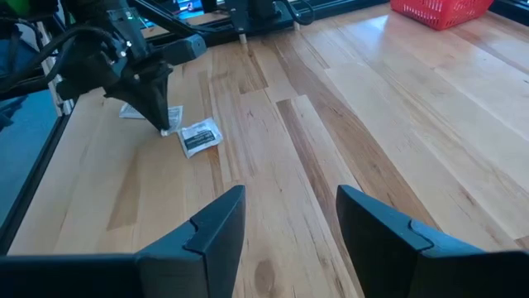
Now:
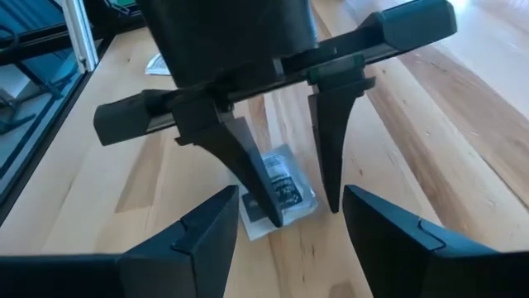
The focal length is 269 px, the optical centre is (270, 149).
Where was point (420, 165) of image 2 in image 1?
[317, 182]
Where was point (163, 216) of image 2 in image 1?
[145, 229]
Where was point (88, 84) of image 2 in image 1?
[67, 125]
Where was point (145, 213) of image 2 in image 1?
[130, 229]
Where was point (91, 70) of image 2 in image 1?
[68, 113]
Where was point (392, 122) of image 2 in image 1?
[303, 153]
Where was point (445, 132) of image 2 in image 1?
[334, 160]
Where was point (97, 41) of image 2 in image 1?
hidden
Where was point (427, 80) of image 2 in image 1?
[329, 122]
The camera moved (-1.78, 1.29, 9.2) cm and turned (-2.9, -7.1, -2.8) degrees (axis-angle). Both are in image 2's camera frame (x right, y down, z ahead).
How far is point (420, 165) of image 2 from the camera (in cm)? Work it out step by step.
Match in image 1: (317, 182)
Lens distortion: small
Corrected for the turn = (317, 182) rotated by (2.9, 7.1, 2.8) degrees = (351, 172)
Disparity in x = 351 - 420 = -69 px
Pixels from centre = 351 - 270 = 81 px
Depth = (focal length · move right - pixels from centre · move ahead) / disparity = (269 · (-1.78) - 81 · 9.2) / (-69) = (-478.82 - 745.2) / (-69) = -1224.02 / (-69) = 17.7 cm
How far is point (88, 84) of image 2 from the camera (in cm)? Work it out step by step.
Match in image 1: (67, 125)
Lens distortion: small
Corrected for the turn = (67, 125) rotated by (2.9, 7.1, 2.8) degrees = (116, 105)
Disparity in x = 116 - 88 = 28 px
Pixels from centre = 116 - 270 = -154 px
Depth = (focal length · move right - pixels from centre · move ahead) / disparity = (269 · (-1.78) - (-154) · 9.2) / 28 = (-478.82 - (-1416.8)) / 28 = 937.98 / 28 = 33.5 cm
